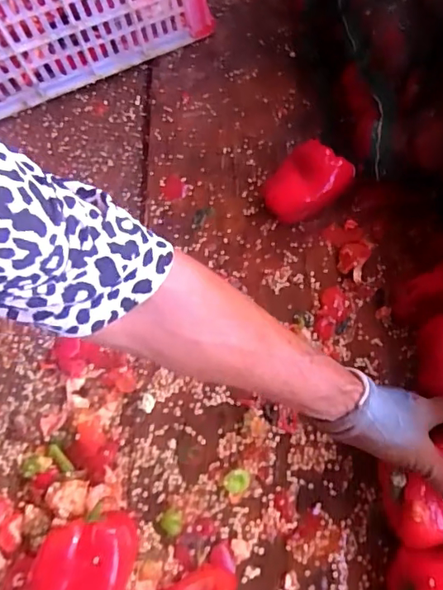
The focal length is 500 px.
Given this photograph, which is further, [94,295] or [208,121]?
[208,121]

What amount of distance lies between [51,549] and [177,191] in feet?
1.28

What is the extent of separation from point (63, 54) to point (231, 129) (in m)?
0.26

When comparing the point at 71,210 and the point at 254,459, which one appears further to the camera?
the point at 254,459

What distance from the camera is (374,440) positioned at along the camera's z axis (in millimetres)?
415

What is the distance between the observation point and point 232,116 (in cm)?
70.9

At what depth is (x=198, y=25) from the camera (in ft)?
2.44

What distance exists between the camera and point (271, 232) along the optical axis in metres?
0.64

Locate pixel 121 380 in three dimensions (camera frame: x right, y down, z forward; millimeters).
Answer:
(-99, 79, 606)

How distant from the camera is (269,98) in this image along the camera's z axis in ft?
2.35

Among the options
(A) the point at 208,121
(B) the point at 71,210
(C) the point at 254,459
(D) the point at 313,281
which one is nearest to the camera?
(B) the point at 71,210

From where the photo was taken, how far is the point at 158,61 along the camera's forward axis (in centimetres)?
74.2

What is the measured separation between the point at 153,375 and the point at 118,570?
6.57 inches

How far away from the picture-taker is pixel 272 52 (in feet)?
2.54

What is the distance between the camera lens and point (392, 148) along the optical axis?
58.8cm

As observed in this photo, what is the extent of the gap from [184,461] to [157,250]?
11.85 inches

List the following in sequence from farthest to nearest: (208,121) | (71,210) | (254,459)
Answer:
1. (208,121)
2. (254,459)
3. (71,210)

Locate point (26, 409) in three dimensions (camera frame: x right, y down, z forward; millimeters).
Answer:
(-193, 104, 615)

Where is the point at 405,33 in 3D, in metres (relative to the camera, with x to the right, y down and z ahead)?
(0.244, -0.350, 0.582)

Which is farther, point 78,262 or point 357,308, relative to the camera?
point 357,308

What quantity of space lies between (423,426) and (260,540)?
0.19 metres

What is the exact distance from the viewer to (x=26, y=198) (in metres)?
0.26

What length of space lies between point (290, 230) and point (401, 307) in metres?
0.17
